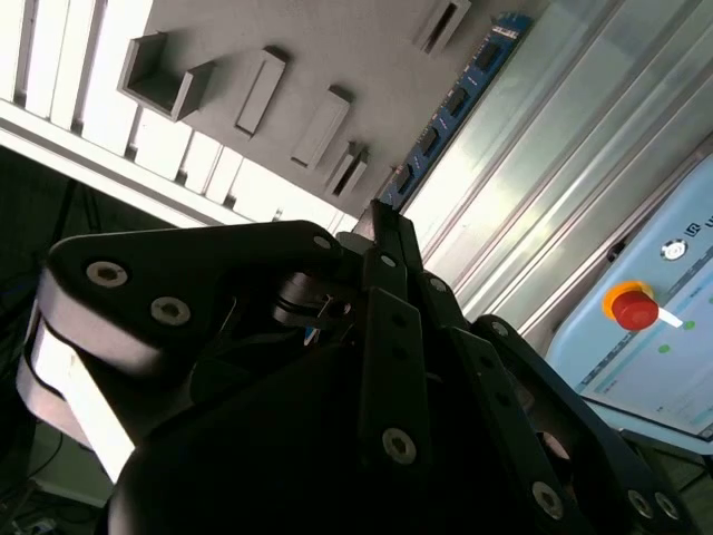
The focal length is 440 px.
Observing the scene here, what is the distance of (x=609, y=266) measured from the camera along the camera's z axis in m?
0.333

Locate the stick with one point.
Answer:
[451, 105]

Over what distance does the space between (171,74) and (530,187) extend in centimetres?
26.5

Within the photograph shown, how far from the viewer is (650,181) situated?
12.65 inches

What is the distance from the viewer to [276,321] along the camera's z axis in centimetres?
10.8

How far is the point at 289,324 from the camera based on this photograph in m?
0.109

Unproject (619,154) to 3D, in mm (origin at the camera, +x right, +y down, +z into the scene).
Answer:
(189, -79, 312)

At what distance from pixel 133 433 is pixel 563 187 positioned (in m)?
0.333

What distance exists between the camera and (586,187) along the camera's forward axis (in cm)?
32.5

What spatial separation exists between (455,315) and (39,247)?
1.567 meters

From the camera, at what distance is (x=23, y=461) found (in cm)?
179.7

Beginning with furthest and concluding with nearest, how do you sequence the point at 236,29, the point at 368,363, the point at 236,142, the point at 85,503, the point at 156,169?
1. the point at 85,503
2. the point at 156,169
3. the point at 236,142
4. the point at 236,29
5. the point at 368,363

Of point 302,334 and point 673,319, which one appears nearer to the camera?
point 302,334

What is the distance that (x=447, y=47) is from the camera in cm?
27.5

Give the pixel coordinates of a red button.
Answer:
(635, 307)

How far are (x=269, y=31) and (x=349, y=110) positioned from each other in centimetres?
6.9

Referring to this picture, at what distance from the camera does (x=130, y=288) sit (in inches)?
2.86

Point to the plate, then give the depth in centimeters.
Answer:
[334, 46], 27.6 centimeters

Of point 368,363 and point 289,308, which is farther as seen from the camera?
point 289,308

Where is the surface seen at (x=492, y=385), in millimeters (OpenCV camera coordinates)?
(28, 24, 88)
